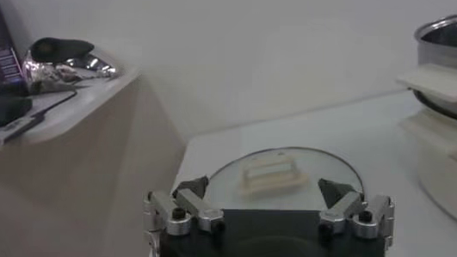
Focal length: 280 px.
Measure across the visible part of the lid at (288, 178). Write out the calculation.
True size ≈ 27.0 cm
Opposite edges: (212, 177), (361, 179)
Apparent size = sqrt((361 - 212)^2 + (179 - 177)^2) = 149 px
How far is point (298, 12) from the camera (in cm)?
64.2
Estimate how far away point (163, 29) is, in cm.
64.4
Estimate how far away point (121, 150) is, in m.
0.754
